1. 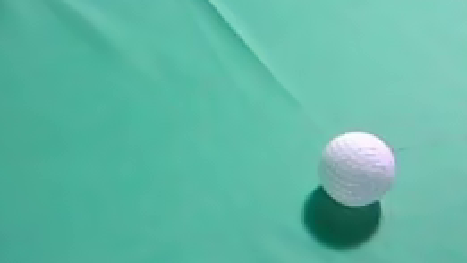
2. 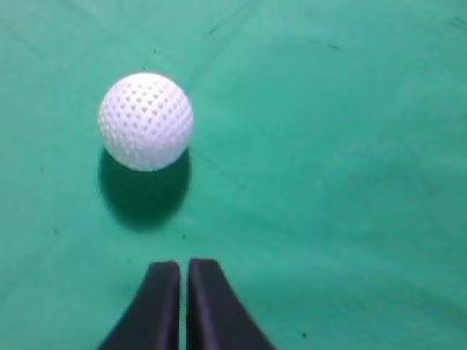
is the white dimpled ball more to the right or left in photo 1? right
